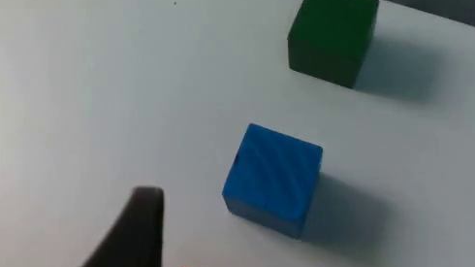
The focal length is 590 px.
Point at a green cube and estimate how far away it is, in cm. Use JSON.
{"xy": [331, 32], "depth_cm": 41.0}
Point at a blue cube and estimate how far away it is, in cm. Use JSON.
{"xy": [272, 177], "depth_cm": 36.3}
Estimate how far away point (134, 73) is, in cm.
47.9
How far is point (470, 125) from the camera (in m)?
0.411
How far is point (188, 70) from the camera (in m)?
0.471
